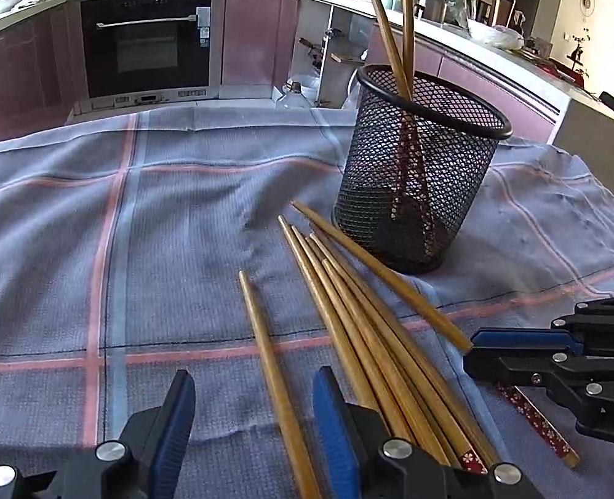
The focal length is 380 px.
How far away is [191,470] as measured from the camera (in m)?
0.116

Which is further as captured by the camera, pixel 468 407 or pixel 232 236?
pixel 232 236

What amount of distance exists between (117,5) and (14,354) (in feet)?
7.441

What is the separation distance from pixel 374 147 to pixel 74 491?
0.613 ft

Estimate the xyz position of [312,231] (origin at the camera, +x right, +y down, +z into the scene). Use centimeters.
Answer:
(0.4, -1.1, 22.9)

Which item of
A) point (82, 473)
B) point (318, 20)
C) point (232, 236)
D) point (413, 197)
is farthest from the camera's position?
point (318, 20)

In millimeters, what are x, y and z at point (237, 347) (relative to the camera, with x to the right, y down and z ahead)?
(-30, 43, 161)

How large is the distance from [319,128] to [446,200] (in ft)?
0.580

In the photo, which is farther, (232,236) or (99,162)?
(99,162)

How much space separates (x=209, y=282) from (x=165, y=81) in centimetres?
231.2

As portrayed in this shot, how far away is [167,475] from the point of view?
0.233 ft

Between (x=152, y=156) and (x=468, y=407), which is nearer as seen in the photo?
(x=468, y=407)

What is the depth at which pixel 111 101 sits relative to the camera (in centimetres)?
200.0

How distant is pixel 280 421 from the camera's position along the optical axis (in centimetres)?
13.8

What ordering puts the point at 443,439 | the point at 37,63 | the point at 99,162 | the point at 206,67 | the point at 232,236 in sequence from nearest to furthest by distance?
the point at 443,439
the point at 232,236
the point at 99,162
the point at 37,63
the point at 206,67

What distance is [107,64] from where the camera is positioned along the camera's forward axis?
1.842 m

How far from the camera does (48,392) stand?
12.1cm

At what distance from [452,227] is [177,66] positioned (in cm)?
230.0

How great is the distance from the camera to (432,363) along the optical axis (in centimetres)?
17.5

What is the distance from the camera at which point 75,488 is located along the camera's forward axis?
5.3 centimetres

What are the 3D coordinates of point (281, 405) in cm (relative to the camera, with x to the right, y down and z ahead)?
(-0.9, 6.2, 14.2)

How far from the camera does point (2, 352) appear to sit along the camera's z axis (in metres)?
0.126

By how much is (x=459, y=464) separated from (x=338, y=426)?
0.275 ft
